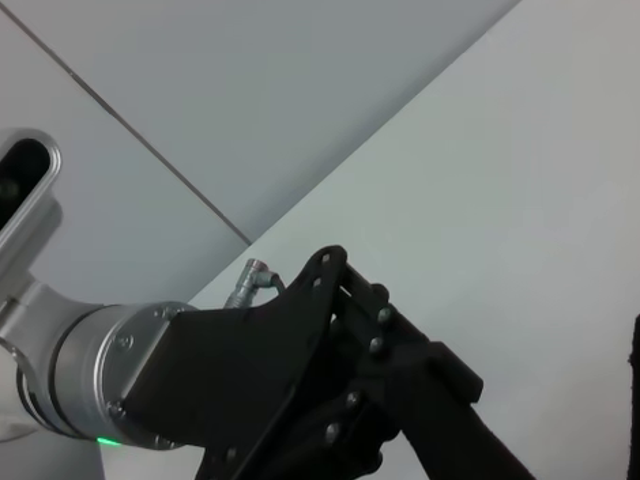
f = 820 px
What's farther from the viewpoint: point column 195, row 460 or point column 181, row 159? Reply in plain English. Point column 181, row 159 sits farther back.
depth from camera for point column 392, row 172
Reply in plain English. About 27.0in.
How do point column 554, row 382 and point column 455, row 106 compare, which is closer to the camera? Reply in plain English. Point column 554, row 382 is the nearer one.
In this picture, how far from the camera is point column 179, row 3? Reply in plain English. Somewhere near 25.5in.
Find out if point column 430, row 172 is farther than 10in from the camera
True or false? true
